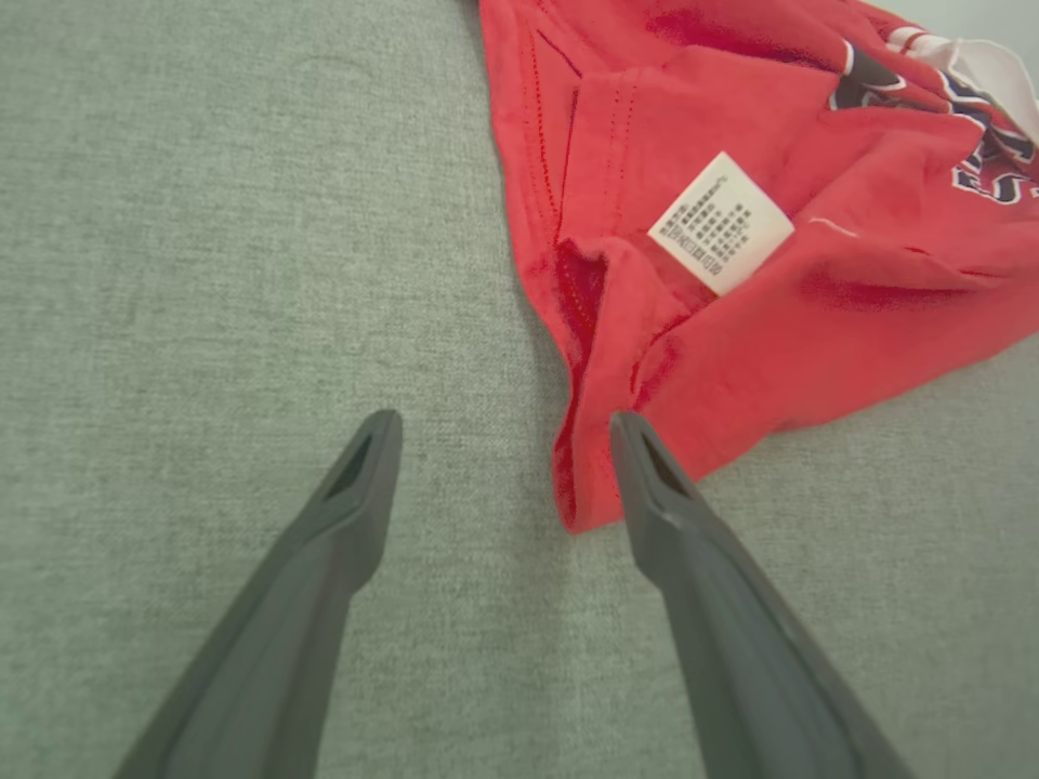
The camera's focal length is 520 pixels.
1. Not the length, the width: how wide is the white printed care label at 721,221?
2.8 cm
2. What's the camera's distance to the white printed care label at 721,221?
13.3 cm
